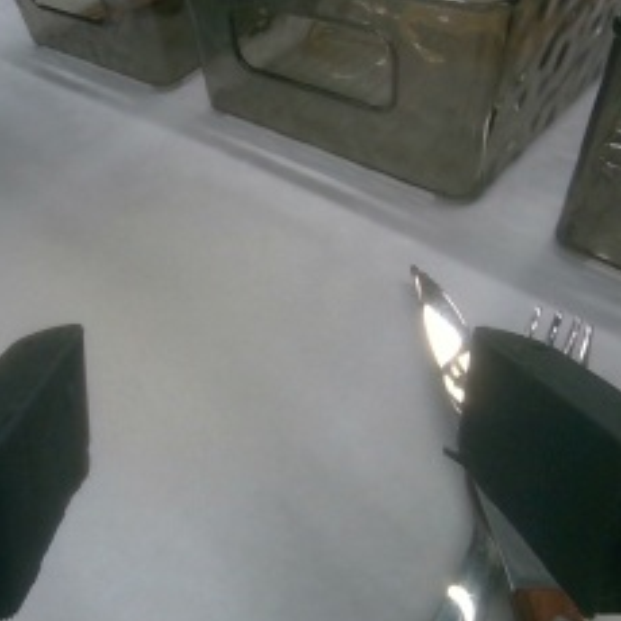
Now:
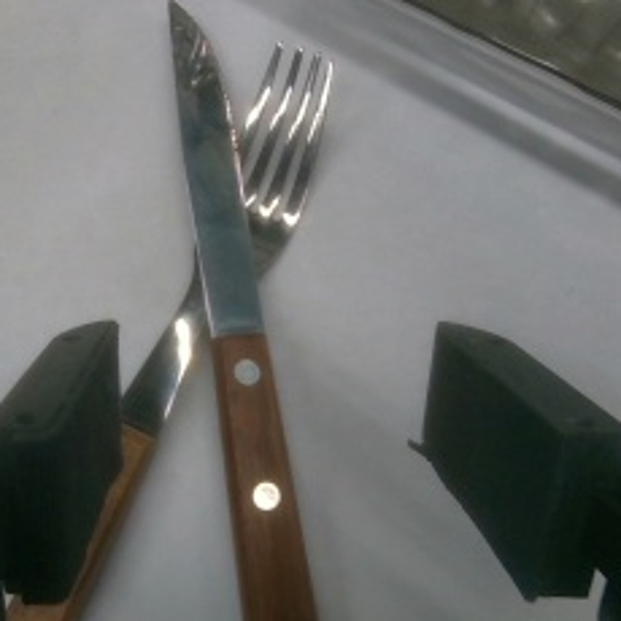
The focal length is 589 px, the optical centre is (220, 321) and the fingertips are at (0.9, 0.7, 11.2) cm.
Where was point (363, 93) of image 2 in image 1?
[611, 352]
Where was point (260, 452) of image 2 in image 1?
out of view
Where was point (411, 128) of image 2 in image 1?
out of view
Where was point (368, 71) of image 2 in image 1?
[610, 333]
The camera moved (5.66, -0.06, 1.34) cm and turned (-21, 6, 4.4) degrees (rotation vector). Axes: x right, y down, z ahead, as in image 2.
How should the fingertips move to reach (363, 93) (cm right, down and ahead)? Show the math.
Same point in image 1: (611, 352)
Lens distortion: small
Without the rotation = (611, 352) rotated by (21, -6, -4.4) degrees = (539, 106)
Shift in x = 539 - 363 = 176 px
Pixels from centre = 539 - 220 = 319 px
Depth = (focal length × move right - pixels from centre × move ahead) / shift = (589 × 5.66 - 319 × 1.34) / 176 = (3333.74 - 427.46) / 176 = 2906.28 / 176 = 16.5 cm
Right of the camera = (x - centre x) × depth / focal length = (363 - 220) × 16.5 / 589 = 4.0 cm
Down from the camera = (y - centre y) × depth / focal length = (93 - 321) × 16.5 / 589 = -6.4 cm
From the fingertips = (right, down, depth) - fingertips = (4.0, -6.4, 16.5) - (0.9, 0.7, 11.2) = (3.1, -7.1, 5.3) cm
Between the fingers? no
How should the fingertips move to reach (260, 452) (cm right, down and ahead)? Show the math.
Same point in image 1: out of view, so can't triangulate
Depth by eye ≈ 12.6 cm
Right of the camera = (x - centre x) × depth / focal length = (260 - 220) × 12.6 / 589 = 0.9 cm
Down from the camera = (y - centre y) × depth / focal length = (452 - 321) × 12.6 / 589 = 2.8 cm
From the fingertips = (right, down, depth) - fingertips = (0.9, 2.8, 12.6) - (0.9, 0.7, 11.2) = (0.0, 2.1, 1.4) cm
Between the fingers? no
